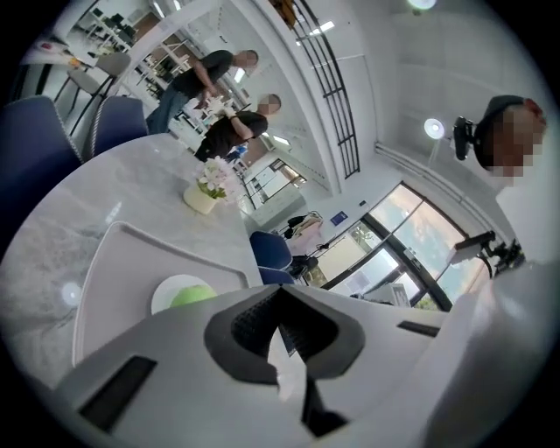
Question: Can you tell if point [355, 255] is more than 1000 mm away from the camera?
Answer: Yes

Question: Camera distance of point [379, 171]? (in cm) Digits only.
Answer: 349.0

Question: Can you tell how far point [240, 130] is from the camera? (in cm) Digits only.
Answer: 100.6

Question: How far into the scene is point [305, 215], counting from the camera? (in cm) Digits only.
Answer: 351.1

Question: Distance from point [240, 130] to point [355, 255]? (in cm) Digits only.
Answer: 338.9

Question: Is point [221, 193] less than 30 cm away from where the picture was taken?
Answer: No

